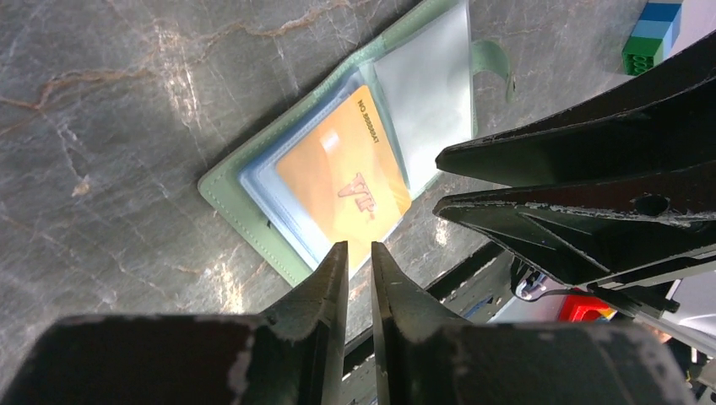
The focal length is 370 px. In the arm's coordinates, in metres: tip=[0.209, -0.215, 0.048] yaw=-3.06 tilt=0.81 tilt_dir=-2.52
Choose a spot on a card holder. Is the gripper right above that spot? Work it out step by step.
Card holder: at (227, 191)
Where the gripper would land: (315, 220)
Offset right in the picture ≈ -0.035 m
Offset up in the picture ≈ 0.025 m
Picture right, in the arm's axes = (cos(yaw), sin(yaw)) = (cos(-3.06), sin(-3.06)) = (-0.997, -0.082)
Picture up, in the arm's axes = (-sin(yaw), cos(yaw)) = (0.082, -0.997)
Move = offset right × picture right + offset up × picture up = -0.035 × (-0.997, -0.082) + 0.025 × (0.082, -0.997) = (0.037, -0.022) m
Goal = tip + move = (0.209, -0.215) + (0.037, -0.022) = (0.246, -0.237) m
Length of the move = √(0.037² + (-0.022)²) = 0.043 m
Lined up (within 0.02 m)? 0.043 ≥ 0.02, so no
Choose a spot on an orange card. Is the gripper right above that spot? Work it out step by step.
Orange card: at (339, 170)
Where the gripper would land: (315, 220)
Offset right in the picture ≈ 0.013 m
Offset up in the picture ≈ 0.022 m
Picture right, in the arm's axes = (cos(yaw), sin(yaw)) = (cos(-3.06), sin(-3.06)) = (-0.997, -0.082)
Picture up, in the arm's axes = (-sin(yaw), cos(yaw)) = (0.082, -0.997)
Move = offset right × picture right + offset up × picture up = 0.013 × (-0.997, -0.082) + 0.022 × (0.082, -0.997) = (-0.011, -0.023) m
Goal = tip + move = (0.209, -0.215) + (-0.011, -0.023) = (0.198, -0.238) m
Length of the move = √((-0.011)² + (-0.023)²) = 0.025 m
Lined up (within 0.02 m)? 0.025 ≥ 0.02, so no
